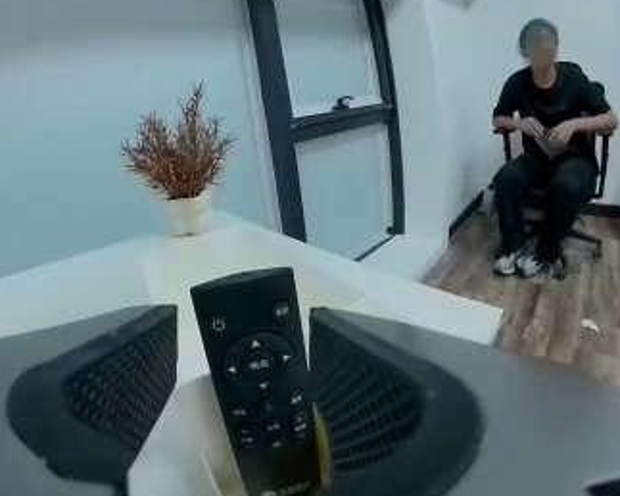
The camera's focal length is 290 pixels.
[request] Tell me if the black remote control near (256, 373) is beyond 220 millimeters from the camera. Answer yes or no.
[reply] no
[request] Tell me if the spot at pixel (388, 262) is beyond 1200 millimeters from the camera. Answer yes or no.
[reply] yes
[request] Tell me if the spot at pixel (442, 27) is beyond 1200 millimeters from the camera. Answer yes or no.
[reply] yes
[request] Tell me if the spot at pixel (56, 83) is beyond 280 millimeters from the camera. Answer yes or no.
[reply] yes
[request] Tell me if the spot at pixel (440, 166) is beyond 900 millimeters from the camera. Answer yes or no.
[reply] yes
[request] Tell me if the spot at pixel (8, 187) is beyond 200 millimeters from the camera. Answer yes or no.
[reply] yes
